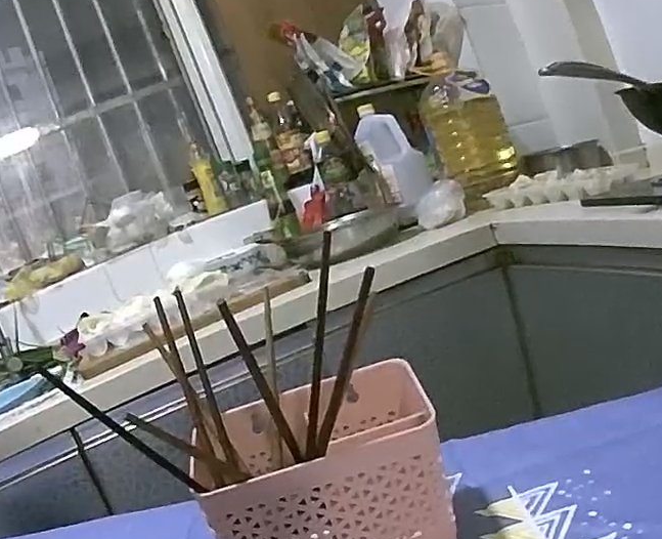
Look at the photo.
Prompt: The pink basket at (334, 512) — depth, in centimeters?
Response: It's about 37 cm away.

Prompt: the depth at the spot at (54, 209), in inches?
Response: I'd estimate 59 in.

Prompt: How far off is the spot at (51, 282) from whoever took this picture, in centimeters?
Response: It's 130 cm away.

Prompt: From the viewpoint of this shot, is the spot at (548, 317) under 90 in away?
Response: Yes.

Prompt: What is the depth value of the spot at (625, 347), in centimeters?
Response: That's 85 cm.

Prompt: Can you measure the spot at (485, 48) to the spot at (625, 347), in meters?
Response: About 0.80 m.

